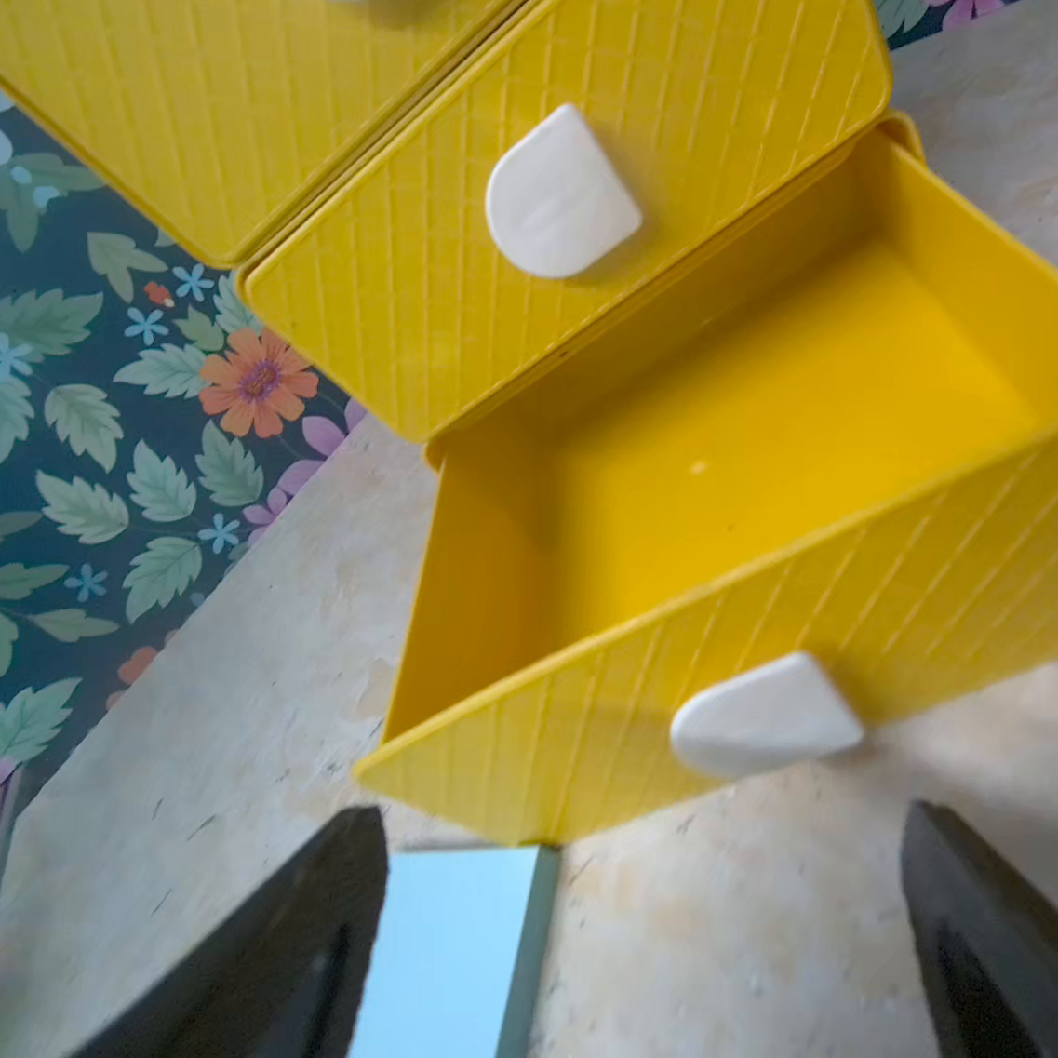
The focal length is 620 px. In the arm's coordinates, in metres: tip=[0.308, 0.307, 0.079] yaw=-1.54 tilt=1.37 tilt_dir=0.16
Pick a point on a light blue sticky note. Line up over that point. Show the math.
Light blue sticky note: pixel (469, 904)
Where the gripper would land: (801, 967)
Offset right in the image ~ -0.090 m
Offset up in the image ~ 0.023 m
Image right, in the arm's axes = (cos(yaw), sin(yaw)) = (cos(-1.54), sin(-1.54)) = (0.031, -1.000)
Image up, in the arm's axes = (-sin(yaw), cos(yaw)) = (1.000, 0.031)
Move = offset right * image right + offset up * image up = -0.090 * (0.031, -1.000) + 0.023 * (1.000, 0.031) = (0.020, 0.091) m
Target = tip + move = (0.308, 0.307) + (0.020, 0.091) = (0.328, 0.398) m
Length of the move = sqrt(0.020**2 + 0.091**2) = 0.093 m
Lined up already (within 0.02 m)? 0.093 >= 0.02, so no
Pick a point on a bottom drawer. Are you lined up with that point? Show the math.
Bottom drawer: pixel (885, 373)
Where the gripper would land: (801, 967)
Offset right in the image ~ 0.068 m
Offset up in the image ~ 0.149 m
Image right, in the arm's axes = (cos(yaw), sin(yaw)) = (cos(-1.54), sin(-1.54)) = (0.031, -1.000)
Image up, in the arm's axes = (-sin(yaw), cos(yaw)) = (1.000, 0.031)
Move = offset right * image right + offset up * image up = 0.068 * (0.031, -1.000) + 0.149 * (1.000, 0.031) = (0.151, -0.063) m
Target = tip + move = (0.308, 0.307) + (0.151, -0.063) = (0.459, 0.244) m
Length of the move = sqrt(0.151**2 + (-0.063)**2) = 0.164 m
Lined up (within 0.02 m)? 0.164 >= 0.02, so no
